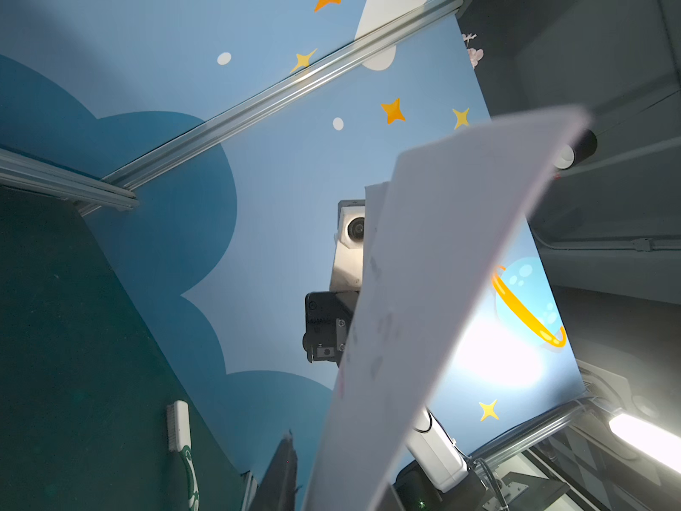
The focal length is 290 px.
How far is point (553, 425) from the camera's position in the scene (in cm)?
78.5

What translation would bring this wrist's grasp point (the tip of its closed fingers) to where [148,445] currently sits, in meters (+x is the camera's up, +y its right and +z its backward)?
(-0.241, -0.319, -0.350)

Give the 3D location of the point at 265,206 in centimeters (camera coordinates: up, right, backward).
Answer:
(10.2, -17.7, -66.0)

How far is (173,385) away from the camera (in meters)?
0.579

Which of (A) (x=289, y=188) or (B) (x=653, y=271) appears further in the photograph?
(B) (x=653, y=271)

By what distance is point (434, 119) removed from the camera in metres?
0.717

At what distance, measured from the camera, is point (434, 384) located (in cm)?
6.2

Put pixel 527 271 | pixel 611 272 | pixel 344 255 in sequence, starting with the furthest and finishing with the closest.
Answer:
pixel 611 272
pixel 527 271
pixel 344 255

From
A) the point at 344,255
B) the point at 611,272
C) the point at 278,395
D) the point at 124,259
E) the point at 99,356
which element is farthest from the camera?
the point at 611,272

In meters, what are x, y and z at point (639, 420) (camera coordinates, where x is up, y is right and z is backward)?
(-0.361, 0.698, -0.682)

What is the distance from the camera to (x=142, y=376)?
507 mm

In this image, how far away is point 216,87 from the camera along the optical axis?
52.5 centimetres

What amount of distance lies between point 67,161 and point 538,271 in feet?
3.475

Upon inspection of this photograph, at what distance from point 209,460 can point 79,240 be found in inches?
19.51

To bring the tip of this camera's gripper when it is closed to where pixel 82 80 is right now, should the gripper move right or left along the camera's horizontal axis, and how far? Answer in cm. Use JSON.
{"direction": "left", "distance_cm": 33.2}

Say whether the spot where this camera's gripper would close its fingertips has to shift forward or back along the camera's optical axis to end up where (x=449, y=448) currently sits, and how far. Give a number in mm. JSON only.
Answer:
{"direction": "forward", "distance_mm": 309}

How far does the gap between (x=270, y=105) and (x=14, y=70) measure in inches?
15.57

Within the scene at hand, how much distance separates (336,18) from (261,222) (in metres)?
0.388

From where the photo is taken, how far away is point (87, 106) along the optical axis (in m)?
0.408

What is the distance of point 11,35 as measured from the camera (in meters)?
0.287

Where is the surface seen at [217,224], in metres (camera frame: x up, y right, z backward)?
(0.064, -0.283, -0.644)

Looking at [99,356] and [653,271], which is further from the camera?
[653,271]

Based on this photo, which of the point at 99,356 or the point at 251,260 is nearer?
the point at 99,356

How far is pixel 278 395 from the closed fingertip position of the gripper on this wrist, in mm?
674

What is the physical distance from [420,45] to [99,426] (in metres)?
0.919

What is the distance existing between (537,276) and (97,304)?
100.6 cm

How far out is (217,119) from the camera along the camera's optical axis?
603mm
